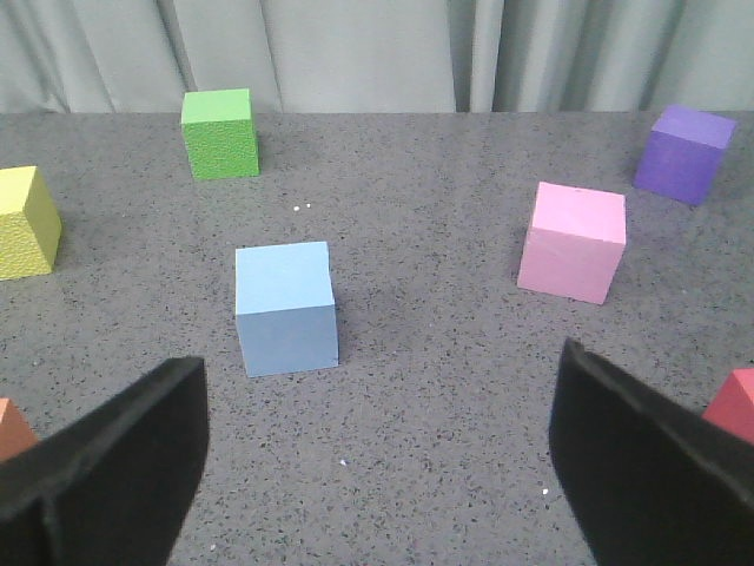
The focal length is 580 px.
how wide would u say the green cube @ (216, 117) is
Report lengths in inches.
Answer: 2.5 in.
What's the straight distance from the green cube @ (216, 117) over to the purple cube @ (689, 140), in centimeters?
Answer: 40.9 cm.
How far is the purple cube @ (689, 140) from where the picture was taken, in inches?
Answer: 19.4 in.
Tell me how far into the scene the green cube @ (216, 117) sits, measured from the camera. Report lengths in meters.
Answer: 0.516 m.
